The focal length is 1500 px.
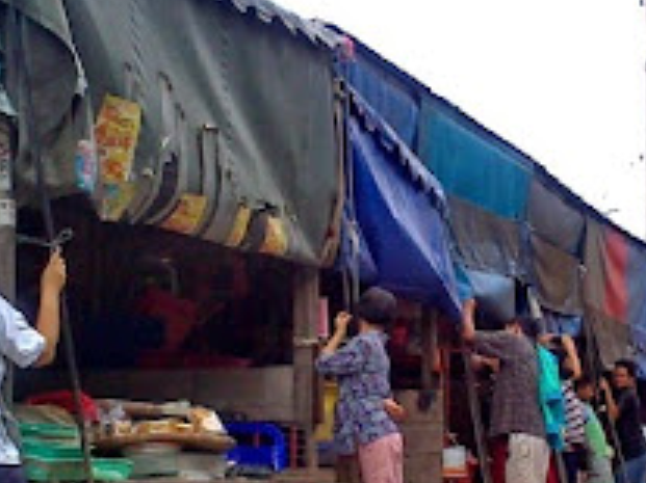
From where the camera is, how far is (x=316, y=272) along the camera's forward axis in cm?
1094

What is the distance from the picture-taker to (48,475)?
26.4 feet

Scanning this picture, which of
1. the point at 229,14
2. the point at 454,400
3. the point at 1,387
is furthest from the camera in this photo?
the point at 454,400

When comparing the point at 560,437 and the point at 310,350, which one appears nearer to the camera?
the point at 310,350

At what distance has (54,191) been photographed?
8.13 metres

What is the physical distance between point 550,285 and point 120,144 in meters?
9.04

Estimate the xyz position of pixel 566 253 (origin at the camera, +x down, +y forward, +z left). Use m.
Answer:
(0.14, 17.30, -2.83)

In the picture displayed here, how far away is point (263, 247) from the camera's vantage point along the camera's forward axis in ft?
32.7

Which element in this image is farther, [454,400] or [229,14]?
[454,400]

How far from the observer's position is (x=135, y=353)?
38.4 feet

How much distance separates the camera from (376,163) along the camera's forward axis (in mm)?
11594

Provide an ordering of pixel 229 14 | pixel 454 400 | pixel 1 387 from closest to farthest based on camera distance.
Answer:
pixel 1 387 → pixel 229 14 → pixel 454 400

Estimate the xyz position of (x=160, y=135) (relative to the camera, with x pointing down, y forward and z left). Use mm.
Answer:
(-600, 8780, 910)

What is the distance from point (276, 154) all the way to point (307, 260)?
799 millimetres

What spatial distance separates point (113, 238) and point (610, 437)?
28.5 ft

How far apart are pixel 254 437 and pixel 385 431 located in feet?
3.04

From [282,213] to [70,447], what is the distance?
256 cm

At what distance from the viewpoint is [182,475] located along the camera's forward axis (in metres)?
9.14

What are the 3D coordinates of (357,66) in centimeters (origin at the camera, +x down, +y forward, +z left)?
(-139, 1206, -28)

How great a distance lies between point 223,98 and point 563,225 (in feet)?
27.5

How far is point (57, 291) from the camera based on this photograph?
25.5 feet

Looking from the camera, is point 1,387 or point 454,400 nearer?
point 1,387

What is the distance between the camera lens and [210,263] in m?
11.8
